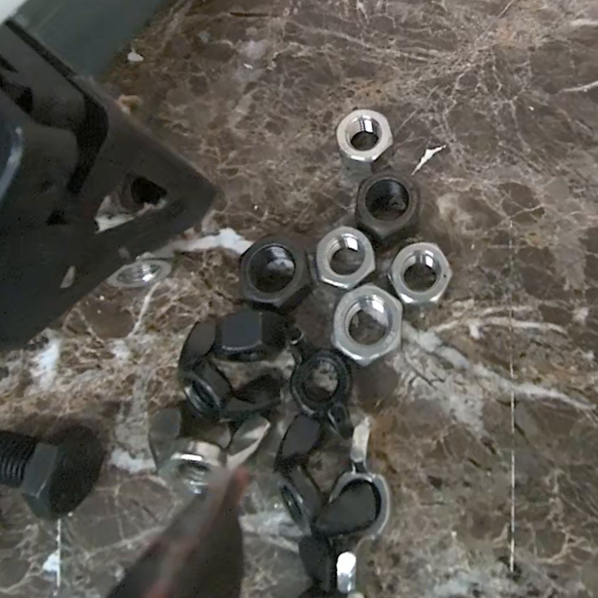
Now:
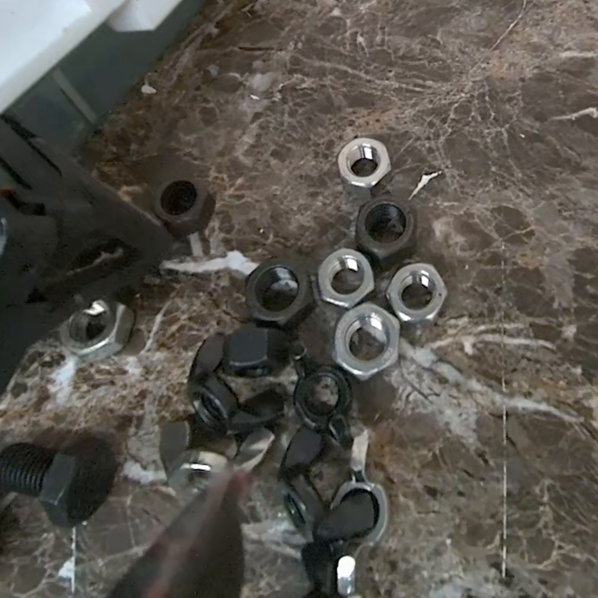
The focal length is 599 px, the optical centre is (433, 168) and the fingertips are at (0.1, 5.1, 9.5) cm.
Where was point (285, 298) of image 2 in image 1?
[280, 278]
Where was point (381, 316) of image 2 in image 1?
[383, 298]
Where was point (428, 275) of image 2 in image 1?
[432, 255]
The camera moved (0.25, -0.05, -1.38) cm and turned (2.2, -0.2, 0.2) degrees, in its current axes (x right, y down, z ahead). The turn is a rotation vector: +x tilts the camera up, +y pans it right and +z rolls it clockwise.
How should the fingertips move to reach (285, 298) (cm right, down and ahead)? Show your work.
Match in image 1: (280, 278)
Lens distortion: small
With the camera's turn undone = (280, 278) rotated by (-2.2, 0.2, -0.2) degrees = (281, 302)
Parallax in x = 281 - 285 = -4 px, too small to triangulate
Depth ~ 23.4 cm
Right of the camera ~ -5.8 cm
Down from the camera ~ 4.7 cm
From the fingertips = (right, down, depth) - fingertips = (-5.8, 4.7, 23.4) - (0.1, 5.1, 9.5) = (-5.9, -0.4, 13.9) cm
Would closing now pinch that exact spot? no
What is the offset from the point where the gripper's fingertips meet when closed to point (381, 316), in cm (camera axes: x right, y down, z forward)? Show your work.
Match in image 1: (383, 298)
Lens distortion: small
With the camera's turn undone = (383, 298) rotated by (-2.2, 0.2, -0.2) degrees = (385, 322)
Parallax in y = 322 - 316 = 6 px, too small to triangulate
Depth ~ 22.1 cm
Right of the camera ~ -1.9 cm
Down from the camera ~ 5.1 cm
From the fingertips = (right, down, depth) - fingertips = (-1.9, 5.1, 22.1) - (0.1, 5.1, 9.5) = (-2.0, 0.0, 12.6) cm
Would closing now pinch that exact spot? no
